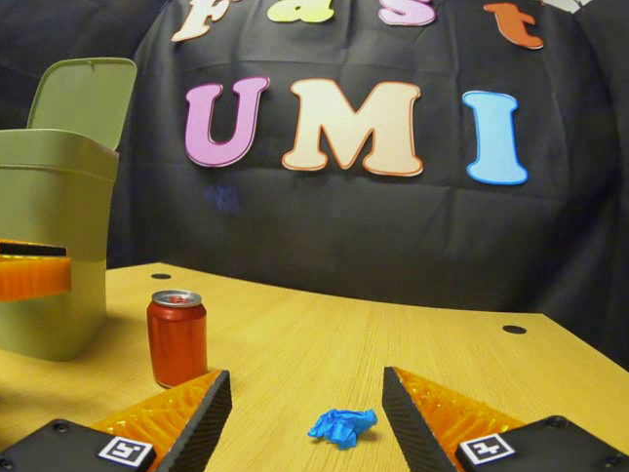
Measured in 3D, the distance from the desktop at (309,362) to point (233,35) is 116.3cm.
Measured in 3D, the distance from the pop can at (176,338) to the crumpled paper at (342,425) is 18.4cm.
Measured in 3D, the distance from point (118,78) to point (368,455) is 69.4cm.
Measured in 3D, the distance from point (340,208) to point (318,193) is 7.5cm.
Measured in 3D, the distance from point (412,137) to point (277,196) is 40.8cm.
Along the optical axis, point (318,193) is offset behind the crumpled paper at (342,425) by 59.1cm.
